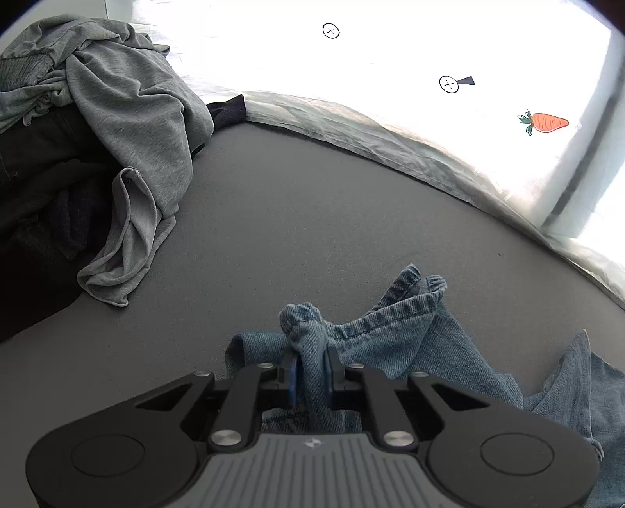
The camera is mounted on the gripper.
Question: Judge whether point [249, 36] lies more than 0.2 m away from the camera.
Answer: yes

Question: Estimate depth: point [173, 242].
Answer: 0.292 m

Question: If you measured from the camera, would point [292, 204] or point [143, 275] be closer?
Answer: point [143, 275]

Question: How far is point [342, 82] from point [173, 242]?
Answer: 0.357 m

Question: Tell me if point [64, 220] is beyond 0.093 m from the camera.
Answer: yes

